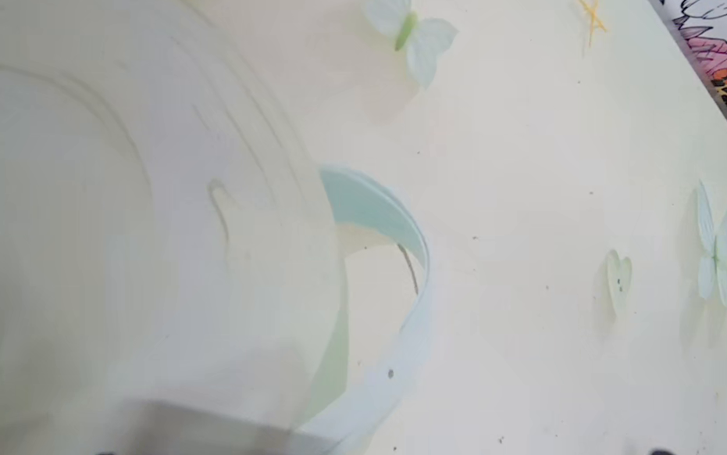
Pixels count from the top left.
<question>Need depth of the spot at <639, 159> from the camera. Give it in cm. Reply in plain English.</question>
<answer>The spot at <639, 159> has a depth from the camera of 31.5 cm.</answer>
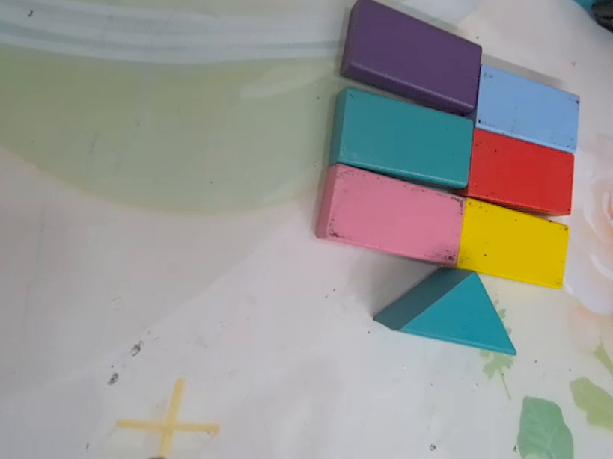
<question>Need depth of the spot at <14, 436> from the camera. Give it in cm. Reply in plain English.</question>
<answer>The spot at <14, 436> has a depth from the camera of 19.1 cm.</answer>
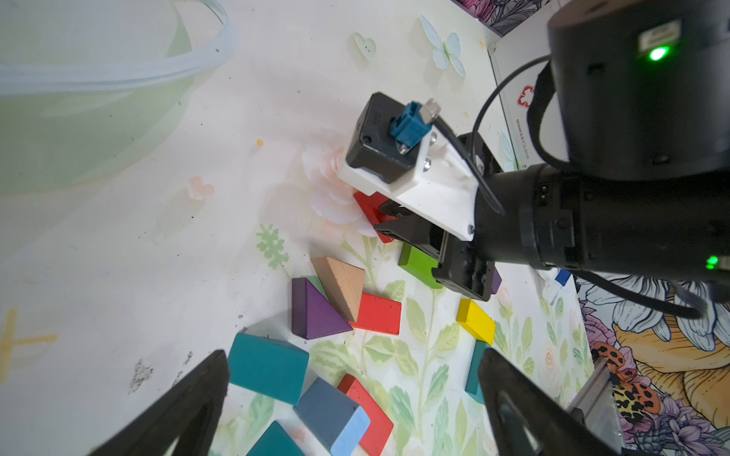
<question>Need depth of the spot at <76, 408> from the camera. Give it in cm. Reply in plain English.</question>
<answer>The spot at <76, 408> has a depth from the camera of 13.7 cm.</answer>
